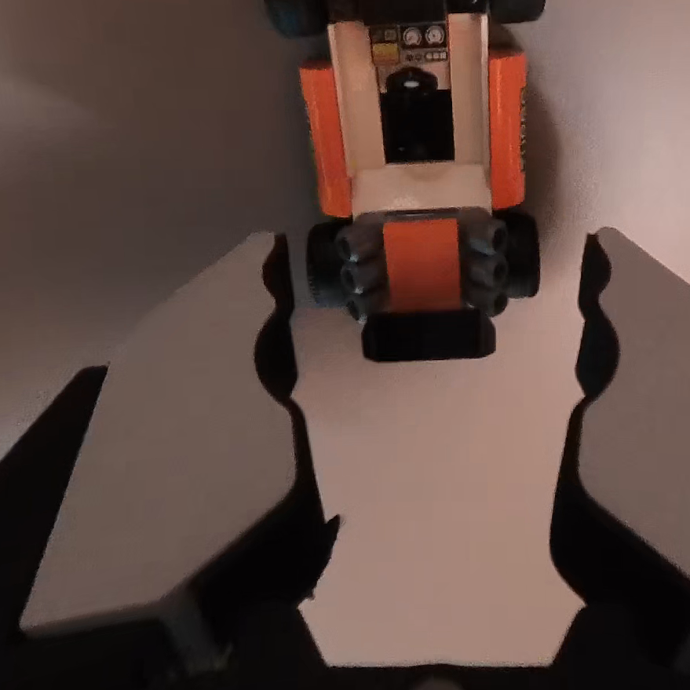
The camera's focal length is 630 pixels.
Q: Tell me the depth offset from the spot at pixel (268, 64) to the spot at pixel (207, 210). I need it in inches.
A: 1.0 inches
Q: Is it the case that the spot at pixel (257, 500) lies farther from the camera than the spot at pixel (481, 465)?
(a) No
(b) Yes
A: a
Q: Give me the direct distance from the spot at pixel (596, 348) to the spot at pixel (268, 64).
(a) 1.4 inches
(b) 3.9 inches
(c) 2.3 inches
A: b
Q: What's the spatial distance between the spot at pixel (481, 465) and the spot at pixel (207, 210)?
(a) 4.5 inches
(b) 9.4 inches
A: a
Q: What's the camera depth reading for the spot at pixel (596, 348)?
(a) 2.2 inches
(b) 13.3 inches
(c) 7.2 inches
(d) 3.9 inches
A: d
